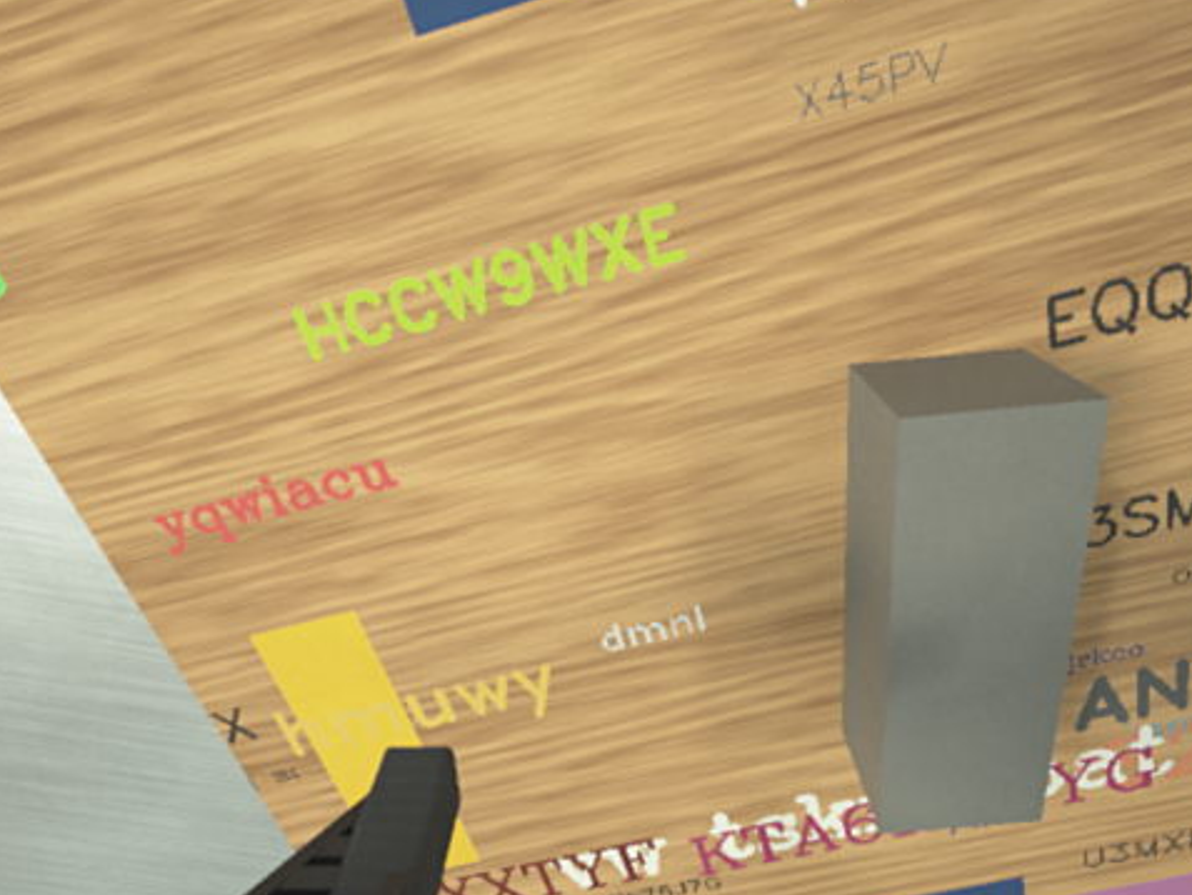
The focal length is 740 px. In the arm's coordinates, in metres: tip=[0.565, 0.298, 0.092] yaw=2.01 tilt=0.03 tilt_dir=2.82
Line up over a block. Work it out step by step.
Block: pixel (963, 578)
Where the gripper would land: (783, 533)
Error right in the image ≈ 0.024 m
Error up in the image ≈ 0.008 m (as if seen from straight overhead; perspective puts the point's pixel below the landing spot)
Image right, in the arm's axes = (cos(yaw), sin(yaw)) = (cos(2.01), sin(2.01)) = (-0.425, 0.905)
Image up, in the arm's axes = (-sin(yaw), cos(yaw)) = (-0.905, -0.425)
Move = error right × image right + error up × image up = 0.024 × (-0.425, 0.905) + 0.008 × (-0.905, -0.425) = (-0.017, 0.018) m
Target = tip + move = (0.565, 0.298) + (-0.017, 0.018) = (0.548, 0.316) m
Length of the move = √((-0.017)² + 0.018²) = 0.025 m
Already lined up (within 0.02 m)? 0.025 ≥ 0.02, so no
